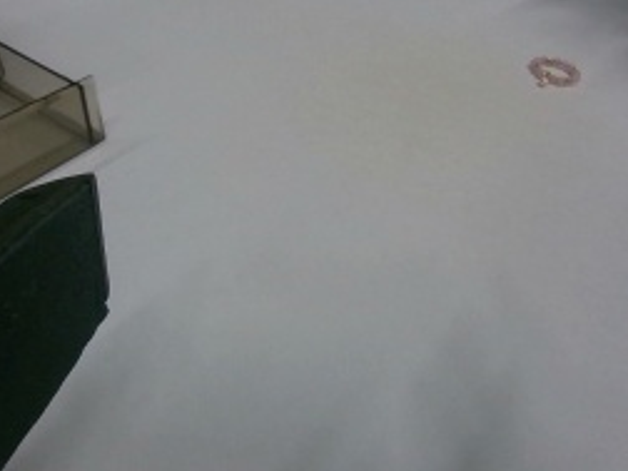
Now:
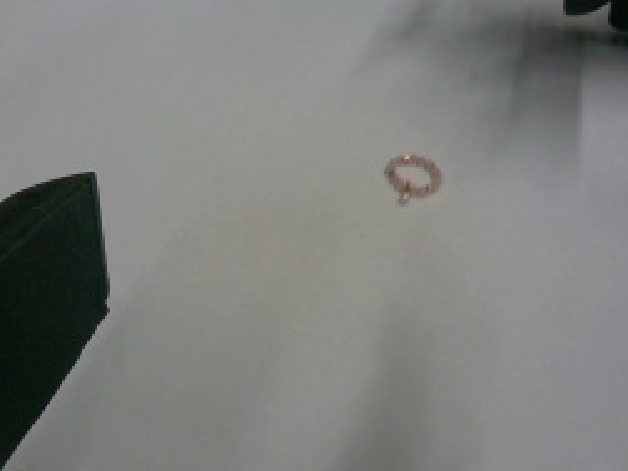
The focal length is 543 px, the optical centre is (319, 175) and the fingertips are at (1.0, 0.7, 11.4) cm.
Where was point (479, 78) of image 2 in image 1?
out of view
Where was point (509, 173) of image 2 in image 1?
out of view
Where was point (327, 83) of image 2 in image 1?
[486, 9]
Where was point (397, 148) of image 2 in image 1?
[542, 52]
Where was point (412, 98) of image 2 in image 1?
[562, 30]
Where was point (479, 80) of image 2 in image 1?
out of view
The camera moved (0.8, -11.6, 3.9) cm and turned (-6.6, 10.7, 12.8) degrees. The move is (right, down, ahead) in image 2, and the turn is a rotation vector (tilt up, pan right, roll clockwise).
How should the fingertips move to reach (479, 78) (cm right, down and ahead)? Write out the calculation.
In image 1: out of view, so can't triangulate
Depth ≈ 33.9 cm
Right of the camera = (x - centre x) · depth / focal length = (479 - 319) · 33.9 / 543 = 10.0 cm
Down from the camera = (y - centre y) · depth / focal length = (78 - 175) · 33.9 / 543 = -6.1 cm
From the fingertips = (right, down, depth) - fingertips = (10.0, -6.1, 33.9) - (1.0, 0.7, 11.4) = (9.0, -6.8, 22.5) cm
Between the fingers? no
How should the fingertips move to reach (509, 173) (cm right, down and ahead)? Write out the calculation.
In image 1: out of view, so can't triangulate
Depth ≈ 28.1 cm
Right of the camera = (x - centre x) · depth / focal length = (509 - 319) · 28.1 / 543 = 9.8 cm
Down from the camera = (y - centre y) · depth / focal length = (173 - 175) · 28.1 / 543 = -0.1 cm
From the fingertips = (right, down, depth) - fingertips = (9.8, -0.1, 28.1) - (1.0, 0.7, 11.4) = (8.8, -0.8, 16.7) cm
Between the fingers? no
